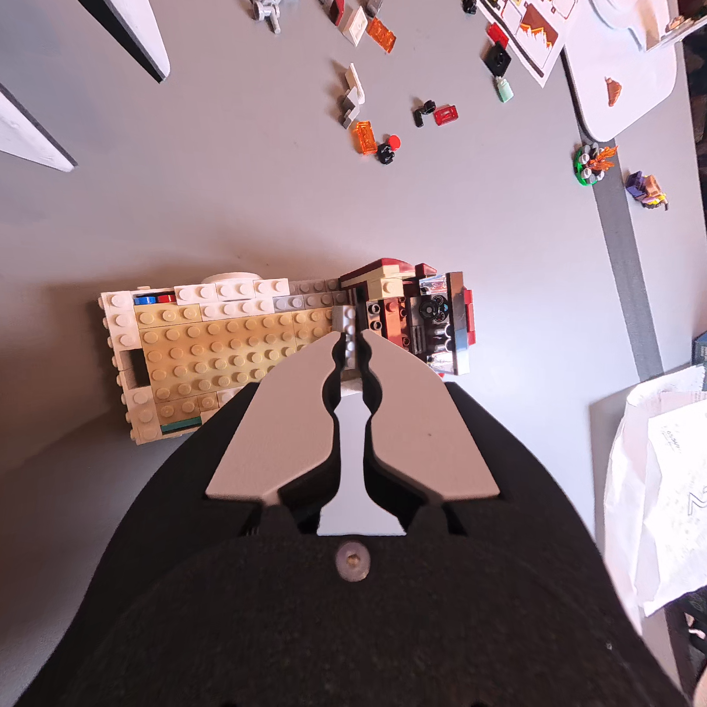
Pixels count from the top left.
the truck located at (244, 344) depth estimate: 14 cm
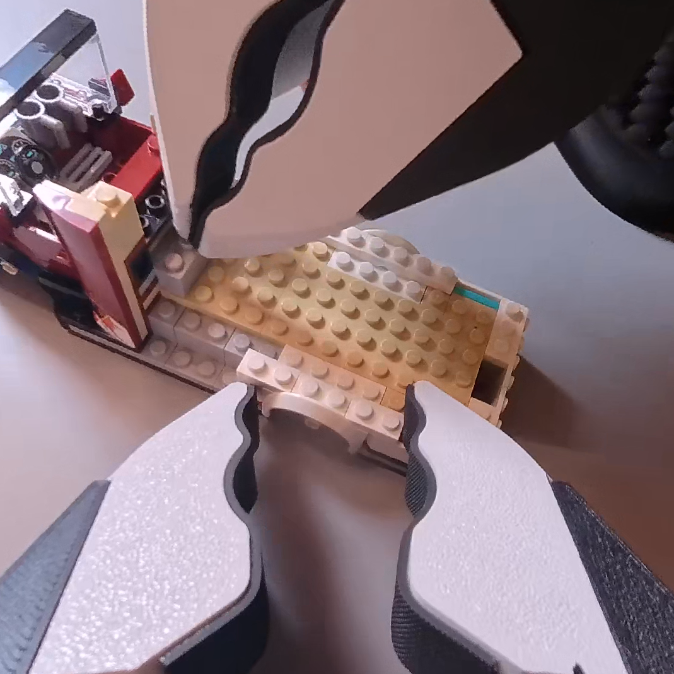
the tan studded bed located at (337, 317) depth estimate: 16 cm
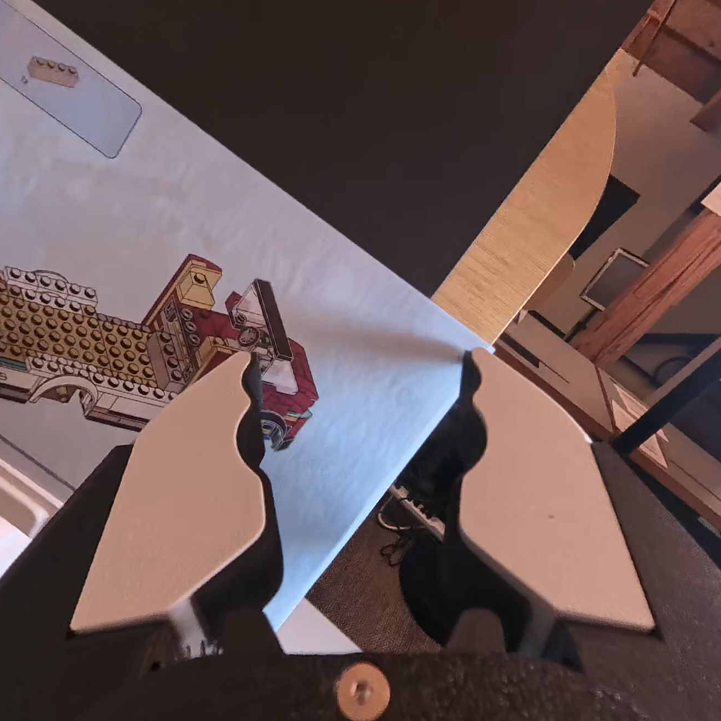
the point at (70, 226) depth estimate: 14 cm
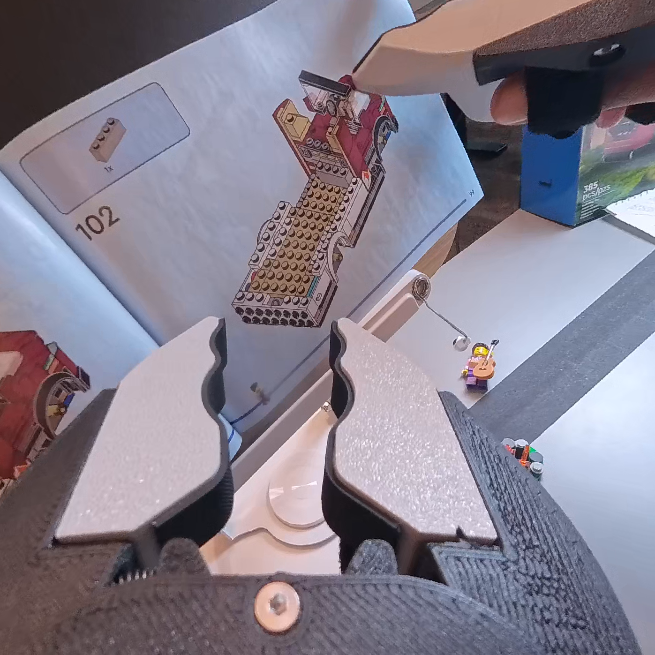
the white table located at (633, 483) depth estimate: 25 cm
